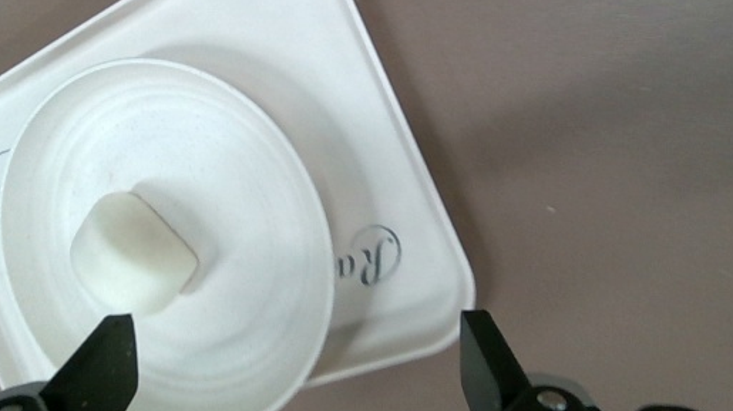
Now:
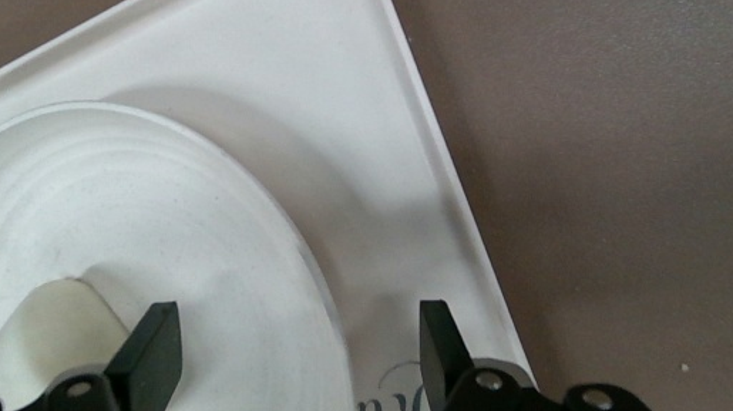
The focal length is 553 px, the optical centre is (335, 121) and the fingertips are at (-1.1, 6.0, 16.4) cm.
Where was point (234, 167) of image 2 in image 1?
[240, 99]
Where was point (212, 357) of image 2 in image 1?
[232, 239]
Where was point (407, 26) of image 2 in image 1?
out of view
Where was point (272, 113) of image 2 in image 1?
[264, 58]
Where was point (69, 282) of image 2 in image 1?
[122, 195]
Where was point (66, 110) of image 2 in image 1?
[112, 66]
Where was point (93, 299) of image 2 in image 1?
[141, 206]
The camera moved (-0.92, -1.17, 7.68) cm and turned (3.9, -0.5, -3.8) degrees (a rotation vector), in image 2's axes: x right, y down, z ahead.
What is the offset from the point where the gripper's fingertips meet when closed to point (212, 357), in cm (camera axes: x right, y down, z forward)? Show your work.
Match in image 1: (232, 239)
Lens distortion: small
Corrected for the turn = (232, 239) rotated by (-3.9, 0.5, 3.8) degrees = (226, 272)
Parallax in y = 272 - 357 = -85 px
Pixels from centre = 272 - 121 = 151 px
Depth = (focal length * move down - pixels from centre * move ahead) / parallax = (553 * (-1.17) - 151 * 7.68) / (-85) = (-647.01 - 1159.68) / (-85) = -1806.69 / (-85) = 21.3 cm
Right of the camera = (x - centre x) * depth / focal length = (212 - 335) * 21.3 / 553 = -4.7 cm
Down from the camera = (y - centre y) * depth / focal length = (357 - 121) * 21.3 / 553 = 9.1 cm
From the fingertips = (right, down, depth) - fingertips = (-4.7, 9.1, 21.3) - (-1.1, 6.0, 16.4) = (-3.6, 3.1, 4.9) cm
If I closed now, would that point be between the fingertips? no
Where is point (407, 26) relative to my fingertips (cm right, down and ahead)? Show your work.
Match in image 1: out of view, so can't triangulate
Depth ~ 18.6 cm
Right of the camera = (x - centre x) * depth / focal length = (407 - 335) * 18.6 / 553 = 2.4 cm
Down from the camera = (y - centre y) * depth / focal length = (26 - 121) * 18.6 / 553 = -3.2 cm
From the fingertips = (right, down, depth) - fingertips = (2.4, -3.2, 18.6) - (-1.1, 6.0, 16.4) = (3.5, -9.2, 2.2) cm
If I closed now, would that point be between the fingertips? no
